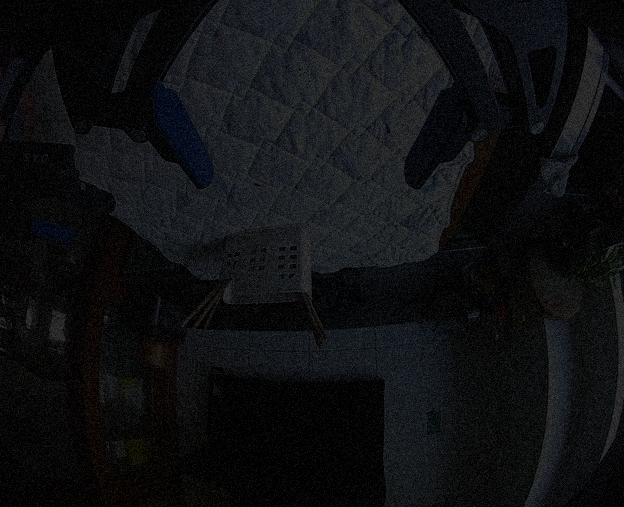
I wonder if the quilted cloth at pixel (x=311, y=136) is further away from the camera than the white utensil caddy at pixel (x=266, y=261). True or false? false
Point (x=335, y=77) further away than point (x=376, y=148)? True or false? false
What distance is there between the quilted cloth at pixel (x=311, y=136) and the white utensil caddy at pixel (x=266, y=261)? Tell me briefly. Around 10 in.
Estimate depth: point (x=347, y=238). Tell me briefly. Maybe 21 in.
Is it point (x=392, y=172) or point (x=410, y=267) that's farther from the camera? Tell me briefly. Point (x=410, y=267) is the more distant one.
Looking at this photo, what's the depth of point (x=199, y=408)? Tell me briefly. Close to 43 in.
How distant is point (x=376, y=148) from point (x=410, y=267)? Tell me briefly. They're about 22 in apart.
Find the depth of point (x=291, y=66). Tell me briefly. 8 in, roughly.
